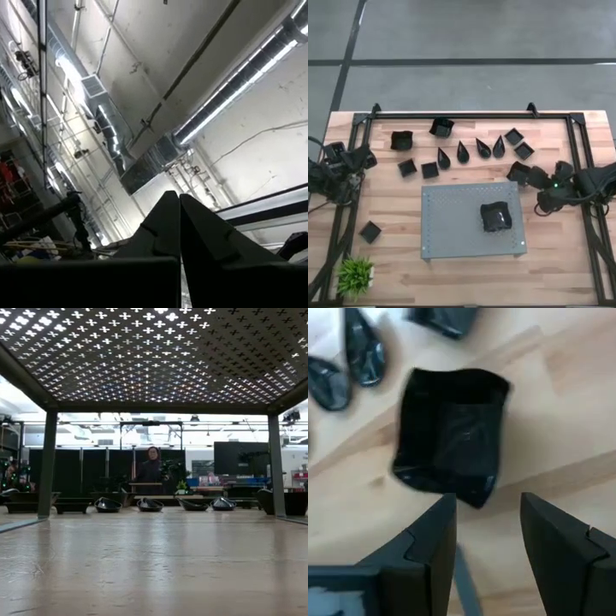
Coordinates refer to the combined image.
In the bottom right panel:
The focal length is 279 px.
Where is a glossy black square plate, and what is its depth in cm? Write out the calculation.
Position in the image: (451, 434)
Opposite edges: (398, 427), (499, 441)
Apparent size = sqrt((499 - 398)**2 + (441 - 427)**2) = 102 px
Real size ~ 7.7 cm
Distance = focal length * real size / apparent size = 279 * 7.7 / 102 = 21.1 cm
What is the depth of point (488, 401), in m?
0.205
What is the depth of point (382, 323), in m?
0.264
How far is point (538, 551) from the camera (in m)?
0.088
